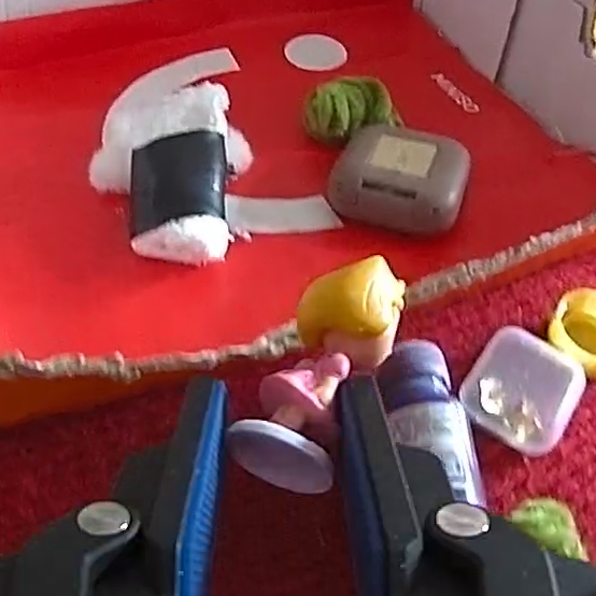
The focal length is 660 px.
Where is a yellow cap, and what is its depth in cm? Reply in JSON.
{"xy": [587, 334], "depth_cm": 21.1}
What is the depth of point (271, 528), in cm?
16.2
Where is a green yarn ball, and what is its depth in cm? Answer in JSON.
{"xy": [345, 108], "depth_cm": 26.4}
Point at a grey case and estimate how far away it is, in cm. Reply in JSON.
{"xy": [399, 183], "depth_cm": 22.8}
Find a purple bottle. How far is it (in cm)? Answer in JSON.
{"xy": [431, 420], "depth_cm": 16.0}
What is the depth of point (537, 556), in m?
0.07
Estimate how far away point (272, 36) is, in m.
0.34
